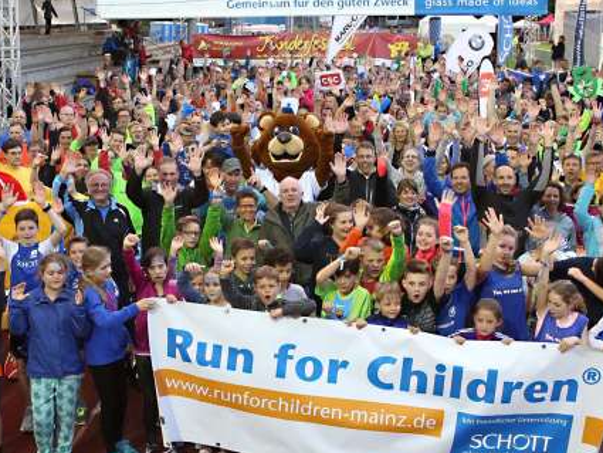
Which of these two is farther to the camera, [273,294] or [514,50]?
[514,50]

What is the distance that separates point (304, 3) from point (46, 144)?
6.25 m

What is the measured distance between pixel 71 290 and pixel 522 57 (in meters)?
29.0

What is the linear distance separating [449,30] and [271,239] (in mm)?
34694

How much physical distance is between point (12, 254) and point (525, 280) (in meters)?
4.00

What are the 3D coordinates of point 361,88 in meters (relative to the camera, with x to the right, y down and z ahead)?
(1.17, -2.70, 17.99)

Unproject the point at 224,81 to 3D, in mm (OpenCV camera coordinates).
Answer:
(-1645, -3107, 19653)

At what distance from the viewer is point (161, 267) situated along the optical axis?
6.25 m

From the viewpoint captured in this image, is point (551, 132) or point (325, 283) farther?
point (551, 132)

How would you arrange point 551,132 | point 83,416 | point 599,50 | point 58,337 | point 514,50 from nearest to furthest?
point 58,337
point 83,416
point 551,132
point 599,50
point 514,50

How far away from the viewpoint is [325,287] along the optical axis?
667 cm

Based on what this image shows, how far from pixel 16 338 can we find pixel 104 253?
854mm

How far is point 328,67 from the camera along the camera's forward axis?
20.7 metres

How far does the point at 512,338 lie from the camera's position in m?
6.26

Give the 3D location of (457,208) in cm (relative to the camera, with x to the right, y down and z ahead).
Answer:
(138, -16, 812)

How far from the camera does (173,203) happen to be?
8.04 m

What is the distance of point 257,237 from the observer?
7329 mm

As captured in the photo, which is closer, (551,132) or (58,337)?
(58,337)

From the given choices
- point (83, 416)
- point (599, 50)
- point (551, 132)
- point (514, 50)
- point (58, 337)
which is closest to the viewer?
point (58, 337)

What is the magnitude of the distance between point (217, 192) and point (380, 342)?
231 centimetres

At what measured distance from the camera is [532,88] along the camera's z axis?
63.4ft

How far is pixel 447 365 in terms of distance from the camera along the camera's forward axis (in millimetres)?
5894

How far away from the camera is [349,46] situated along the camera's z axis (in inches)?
1000
